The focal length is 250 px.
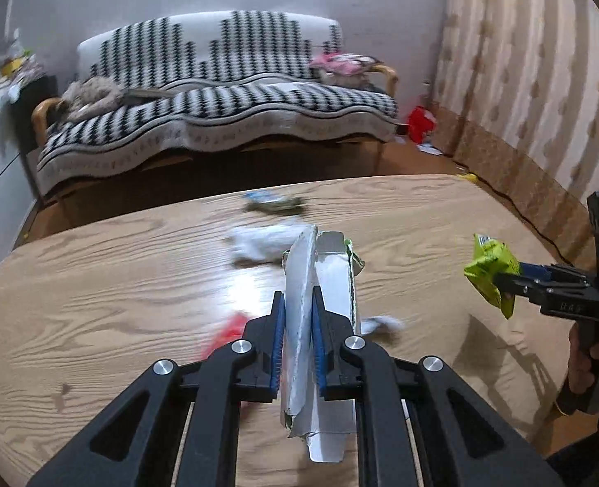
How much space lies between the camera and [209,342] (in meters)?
0.23

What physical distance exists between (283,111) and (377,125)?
479mm

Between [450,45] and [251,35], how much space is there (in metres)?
1.71

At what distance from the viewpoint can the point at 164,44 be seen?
85.2 centimetres

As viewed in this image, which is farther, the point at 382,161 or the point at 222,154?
the point at 382,161

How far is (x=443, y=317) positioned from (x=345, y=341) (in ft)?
0.86

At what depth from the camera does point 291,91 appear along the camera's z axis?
90.7 cm

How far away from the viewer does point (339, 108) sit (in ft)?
3.09

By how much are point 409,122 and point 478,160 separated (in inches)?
29.74

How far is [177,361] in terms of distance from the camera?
0.679ft

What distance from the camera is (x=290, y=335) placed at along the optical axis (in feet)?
0.34

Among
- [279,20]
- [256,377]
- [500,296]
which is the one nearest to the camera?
[256,377]

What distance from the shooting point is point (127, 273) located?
27.2 cm

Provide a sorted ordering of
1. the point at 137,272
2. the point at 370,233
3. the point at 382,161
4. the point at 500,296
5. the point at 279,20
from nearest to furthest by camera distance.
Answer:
the point at 500,296, the point at 137,272, the point at 370,233, the point at 279,20, the point at 382,161

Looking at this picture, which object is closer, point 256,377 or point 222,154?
point 256,377

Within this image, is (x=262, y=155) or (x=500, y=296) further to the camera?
(x=262, y=155)

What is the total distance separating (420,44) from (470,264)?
2.37 m

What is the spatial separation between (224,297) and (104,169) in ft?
2.67

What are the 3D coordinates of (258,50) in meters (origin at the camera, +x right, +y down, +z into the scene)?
(-0.222, -1.061, 1.080)

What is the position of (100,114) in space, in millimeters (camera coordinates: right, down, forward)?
(-810, -515, 681)

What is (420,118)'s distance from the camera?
1933mm

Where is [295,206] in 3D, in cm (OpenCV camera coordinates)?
(-0.6, -5.6, 38.1)

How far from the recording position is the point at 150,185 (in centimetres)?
101.3
